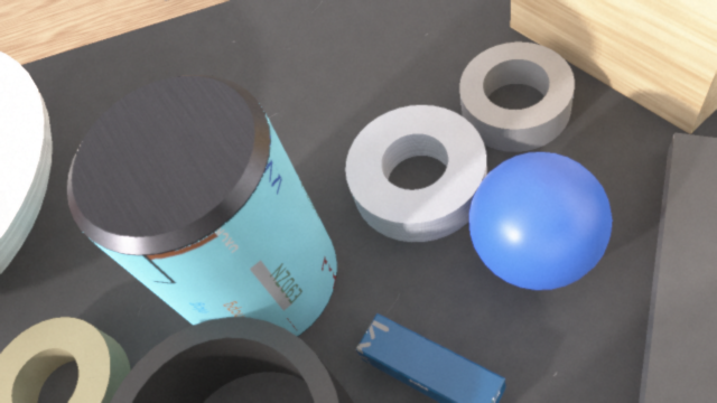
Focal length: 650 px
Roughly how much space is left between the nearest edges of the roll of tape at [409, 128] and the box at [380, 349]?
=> About 4.3cm
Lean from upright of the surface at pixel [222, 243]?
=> About 0 degrees
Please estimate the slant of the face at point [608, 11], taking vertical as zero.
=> About 0 degrees
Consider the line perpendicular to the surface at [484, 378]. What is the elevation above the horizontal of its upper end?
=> About 90 degrees
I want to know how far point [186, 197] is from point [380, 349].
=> About 10.7cm
